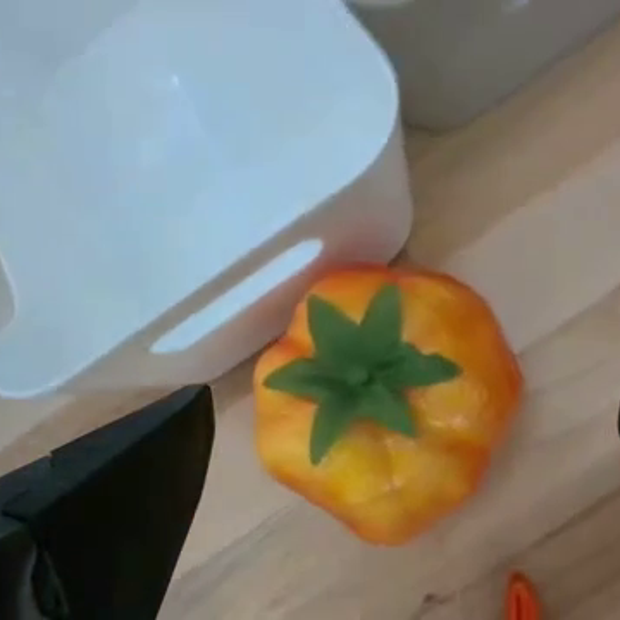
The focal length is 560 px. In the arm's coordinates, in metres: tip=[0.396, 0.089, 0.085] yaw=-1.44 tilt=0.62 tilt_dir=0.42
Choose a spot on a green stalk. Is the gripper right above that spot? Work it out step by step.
Green stalk: pixel (388, 398)
Going straight down, the gripper lands at: (431, 421)
Offset right in the picture ~ -0.010 m
Offset up in the picture ~ 0.006 m
Picture right, in the arm's axes = (cos(yaw), sin(yaw)) = (cos(-1.44), sin(-1.44)) = (0.130, -0.991)
Picture up, in the arm's axes = (-sin(yaw), cos(yaw)) = (0.991, 0.130)
Move = offset right * picture right + offset up * picture up = -0.010 * (0.130, -0.991) + 0.006 * (0.991, 0.130) = (0.005, 0.011) m
Target = tip + move = (0.396, 0.089) + (0.005, 0.011) = (0.401, 0.100) m
Distance to move = sqrt(0.005**2 + 0.011**2) = 0.012 m
Lined up (within 0.02 m)? 0.012 < 0.02, so yes
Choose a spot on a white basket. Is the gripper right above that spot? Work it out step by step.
White basket: pixel (154, 174)
Going straight down, the gripper lands at: (431, 421)
Offset right in the picture ~ -0.123 m
Offset up in the picture ~ 0.112 m
Picture right, in the arm's axes = (cos(yaw), sin(yaw)) = (cos(-1.44), sin(-1.44)) = (0.130, -0.991)
Picture up, in the arm's axes = (-sin(yaw), cos(yaw)) = (0.991, 0.130)
Move = offset right * picture right + offset up * picture up = -0.123 * (0.130, -0.991) + 0.112 * (0.991, 0.130) = (0.095, 0.136) m
Target = tip + move = (0.396, 0.089) + (0.095, 0.136) = (0.491, 0.225) m
Distance to move = sqrt(0.095**2 + 0.136**2) = 0.166 m
Lined up (within 0.02 m)? 0.166 >= 0.02, so no
